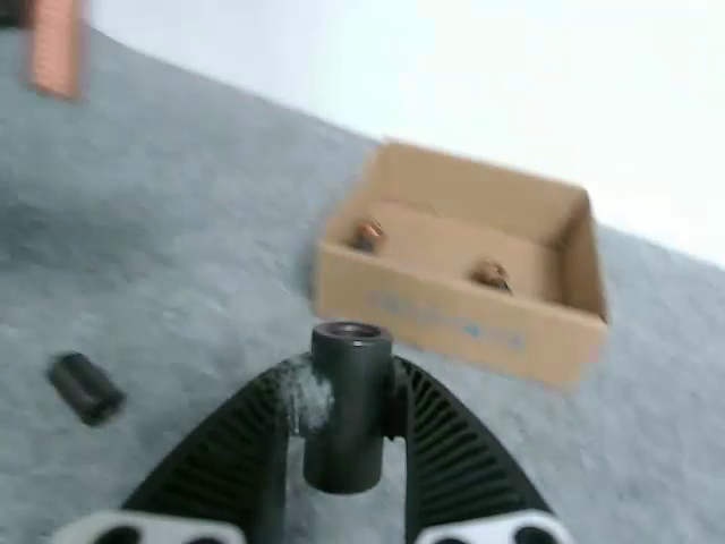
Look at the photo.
The point at column 521, row 70 is further than the loose sleeve at column 85, row 388 by how much?
Close to 189 mm.

Which is closer to the camera if you compare the black sleeve at column 347, row 443 and the point at column 138, row 398?
The black sleeve at column 347, row 443 is closer to the camera.

Say the depth of the point at column 666, row 317.
Depth: 340 mm.

I'm trying to figure out how much farther back the point at column 491, row 121 is than the point at column 359, row 356. Any idea?
324 mm.

Give the depth of the point at column 9, row 261 relative to the camera.
That's 287 mm.

